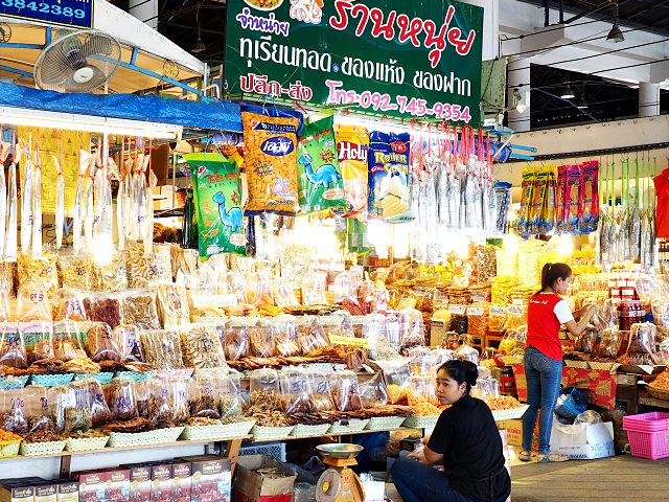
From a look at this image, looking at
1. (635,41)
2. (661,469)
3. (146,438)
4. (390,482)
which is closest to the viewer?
(146,438)

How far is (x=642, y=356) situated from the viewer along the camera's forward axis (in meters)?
9.04

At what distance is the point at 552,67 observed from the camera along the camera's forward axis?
23.7 m

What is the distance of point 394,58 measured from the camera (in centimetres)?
696

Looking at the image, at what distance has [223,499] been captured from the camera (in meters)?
5.53

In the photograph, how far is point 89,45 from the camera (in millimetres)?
5534

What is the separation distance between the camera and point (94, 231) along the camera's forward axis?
5.83 metres

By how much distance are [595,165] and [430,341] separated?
3855 mm

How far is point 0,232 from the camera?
5.43 meters

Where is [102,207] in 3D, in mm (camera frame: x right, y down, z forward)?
(-1461, -274, 5847)

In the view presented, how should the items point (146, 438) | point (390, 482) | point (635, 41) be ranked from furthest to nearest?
point (635, 41) → point (390, 482) → point (146, 438)

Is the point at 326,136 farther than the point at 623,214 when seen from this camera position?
No

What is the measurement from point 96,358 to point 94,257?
647mm

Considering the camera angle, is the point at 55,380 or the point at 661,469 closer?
the point at 55,380

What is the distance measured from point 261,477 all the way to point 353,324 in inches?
86.7

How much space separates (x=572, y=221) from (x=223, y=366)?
4.38m

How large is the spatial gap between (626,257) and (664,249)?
1.56 meters

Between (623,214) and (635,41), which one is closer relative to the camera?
(623,214)

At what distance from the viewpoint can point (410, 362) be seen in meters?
7.01

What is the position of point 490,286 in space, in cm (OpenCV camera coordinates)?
(202, 45, 1225)

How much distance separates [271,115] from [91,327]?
1.84 m

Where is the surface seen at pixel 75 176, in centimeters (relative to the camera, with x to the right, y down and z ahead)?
(-182, -52, 649)

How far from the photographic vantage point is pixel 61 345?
233 inches
